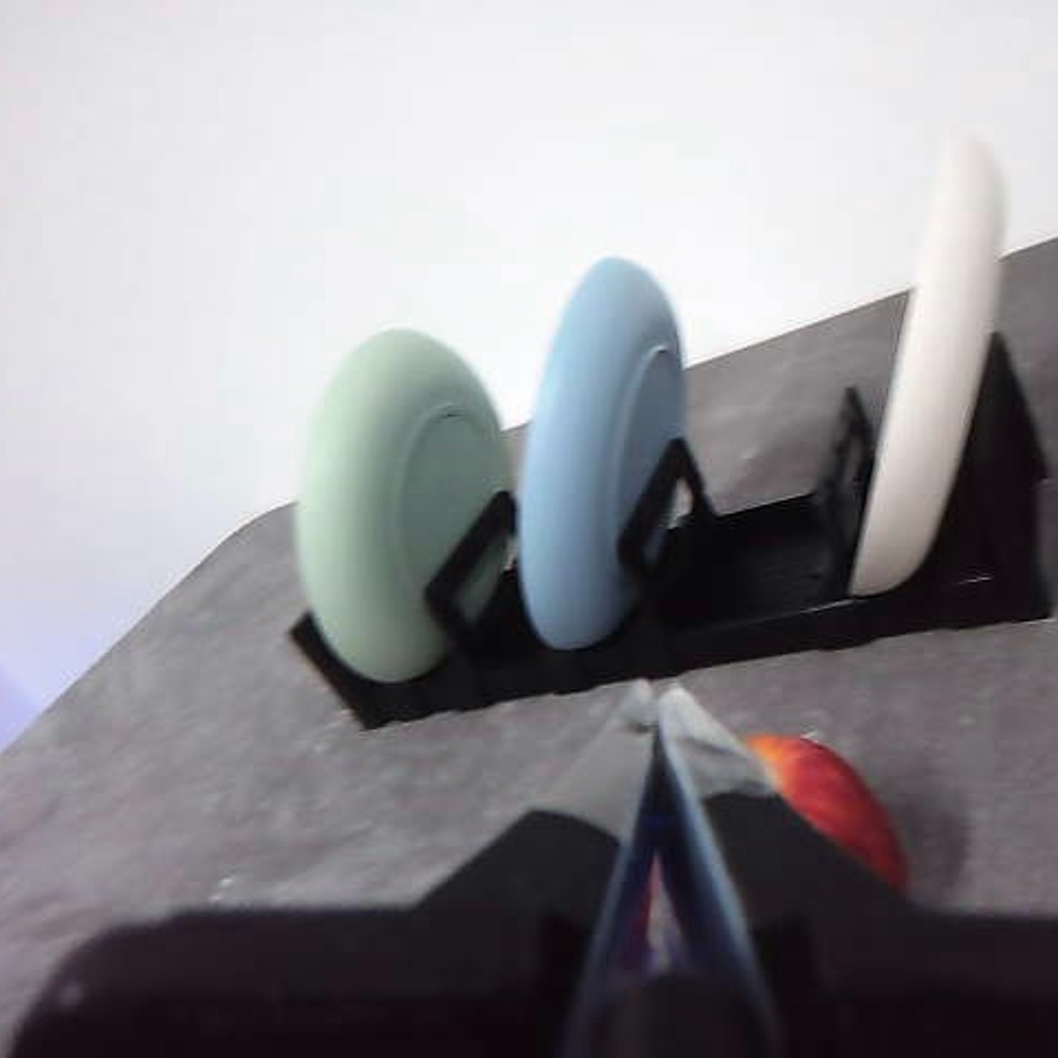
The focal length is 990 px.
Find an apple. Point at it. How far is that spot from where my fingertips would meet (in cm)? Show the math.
Where the fingertips would meet: pixel (658, 717), depth ≈ 13.4 cm
Apple: pixel (814, 781), depth ≈ 30.5 cm
Forward = object depth - fingertip depth = 30.5 - 13.4 = 17.1 cm
Right of the fingertips ≈ 4.8 cm
Down from the fingertips ≈ 5.3 cm
Straight-line distance = sqrt(forward^2 + right^2 + down^2) = sqrt(17.1^2 + 4.8^2 + 5.3^2) = 18.5 cm
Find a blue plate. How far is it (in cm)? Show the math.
Pixel: (609, 413)
Edge pixels: (545, 642), (649, 277)
Apparent span = sqrt((649 - 545)^2 + (642 - 277)^2) = 380 px
Real span ≈ 17.8 cm
Depth = focal length * real span / apparent span = 990 * 17.8 / 380 = 46.4 cm
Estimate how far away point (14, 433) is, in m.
1.109
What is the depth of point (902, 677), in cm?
42.1
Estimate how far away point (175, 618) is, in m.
0.947
